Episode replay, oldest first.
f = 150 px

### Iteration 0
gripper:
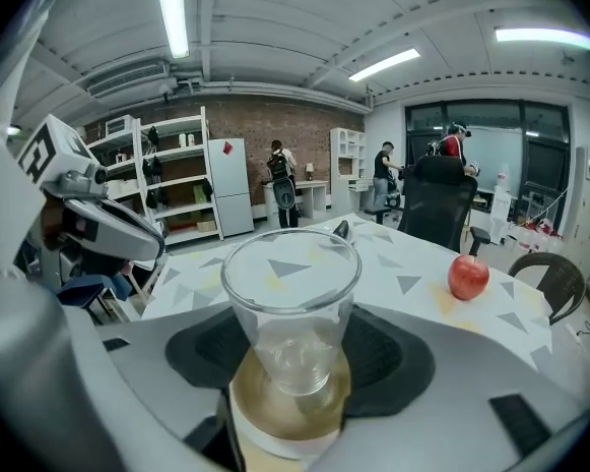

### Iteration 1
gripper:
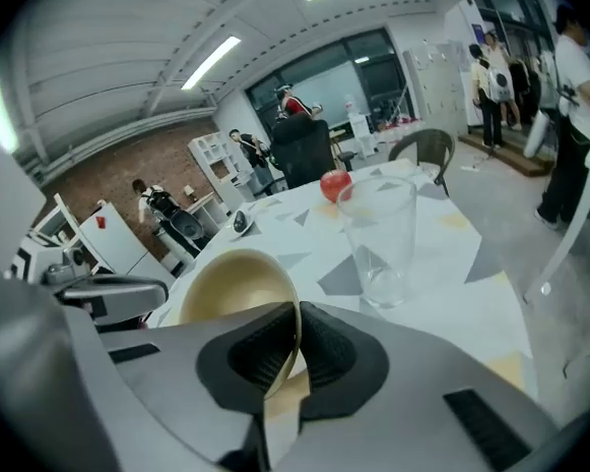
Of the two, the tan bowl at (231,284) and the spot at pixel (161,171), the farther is the spot at pixel (161,171).
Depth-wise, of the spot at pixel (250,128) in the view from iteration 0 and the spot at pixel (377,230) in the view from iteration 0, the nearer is the spot at pixel (377,230) in the view from iteration 0.
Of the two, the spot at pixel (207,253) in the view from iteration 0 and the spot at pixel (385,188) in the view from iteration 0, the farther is the spot at pixel (385,188) in the view from iteration 0.
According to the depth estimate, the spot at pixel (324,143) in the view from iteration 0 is 11 ft from the camera.
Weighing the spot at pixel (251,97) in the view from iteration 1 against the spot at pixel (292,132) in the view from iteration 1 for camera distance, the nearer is the spot at pixel (292,132) in the view from iteration 1.
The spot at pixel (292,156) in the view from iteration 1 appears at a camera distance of 4 ft.
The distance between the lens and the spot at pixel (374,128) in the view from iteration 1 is 8 ft.
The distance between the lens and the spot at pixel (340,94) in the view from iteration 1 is 8 ft.
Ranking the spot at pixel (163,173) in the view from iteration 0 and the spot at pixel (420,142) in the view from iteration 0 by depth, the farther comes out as the spot at pixel (420,142) in the view from iteration 0.
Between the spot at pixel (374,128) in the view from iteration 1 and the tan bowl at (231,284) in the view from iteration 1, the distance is 12 ft.
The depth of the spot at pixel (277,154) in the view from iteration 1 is 4 ft.
